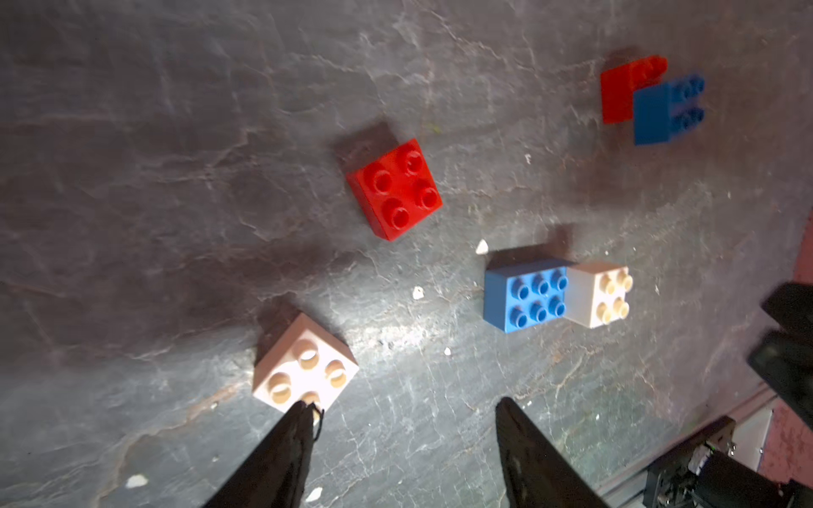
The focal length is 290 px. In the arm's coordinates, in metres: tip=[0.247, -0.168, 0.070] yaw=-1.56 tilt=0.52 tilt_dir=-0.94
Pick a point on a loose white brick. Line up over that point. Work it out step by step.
Loose white brick: at (306, 363)
Going straight down, the gripper lands at: (354, 337)
Offset right in the picture ≈ -0.027 m
Offset up in the picture ≈ 0.003 m
Picture right, in the arm's axes = (cos(yaw), sin(yaw)) = (cos(-1.56), sin(-1.56)) = (0.011, -1.000)
Picture up, in the arm's axes = (-sin(yaw), cos(yaw)) = (1.000, 0.011)
Move = offset right × picture right + offset up × picture up = -0.027 × (0.011, -1.000) + 0.003 × (1.000, 0.011) = (0.003, 0.027) m
Target = tip + move = (0.247, -0.168) + (0.003, 0.027) = (0.250, -0.141) m
Distance to move = √(0.003² + 0.027²) = 0.027 m
Lined up before the move (within 0.02 m)? 0.027 ≥ 0.02, so no
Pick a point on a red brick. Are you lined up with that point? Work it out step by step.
Red brick: at (395, 188)
Going straight down, the gripper lands at: (354, 337)
Offset right in the picture ≈ 0.014 m
Offset up in the picture ≈ 0.071 m
Picture right, in the arm's axes = (cos(yaw), sin(yaw)) = (cos(-1.56), sin(-1.56)) = (0.011, -1.000)
Picture up, in the arm's axes = (-sin(yaw), cos(yaw)) = (1.000, 0.011)
Move = offset right × picture right + offset up × picture up = 0.014 × (0.011, -1.000) + 0.071 × (1.000, 0.011) = (0.071, -0.013) m
Target = tip + move = (0.247, -0.168) + (0.071, -0.013) = (0.318, -0.181) m
Distance to move = √(0.071² + (-0.013)²) = 0.072 m
Lined up (within 0.02 m)? 0.072 ≥ 0.02, so no
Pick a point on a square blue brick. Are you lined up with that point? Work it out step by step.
Square blue brick: at (664, 110)
Going straight down, the gripper lands at: (354, 337)
Offset right in the picture ≈ 0.179 m
Offset up in the picture ≈ 0.115 m
Picture right, in the arm's axes = (cos(yaw), sin(yaw)) = (cos(-1.56), sin(-1.56)) = (0.011, -1.000)
Picture up, in the arm's axes = (-sin(yaw), cos(yaw)) = (1.000, 0.011)
Move = offset right × picture right + offset up × picture up = 0.179 × (0.011, -1.000) + 0.115 × (1.000, 0.011) = (0.117, -0.178) m
Target = tip + move = (0.247, -0.168) + (0.117, -0.178) = (0.364, -0.346) m
Distance to move = √(0.117² + (-0.178)²) = 0.213 m
Lined up (within 0.02 m)? 0.213 ≥ 0.02, so no
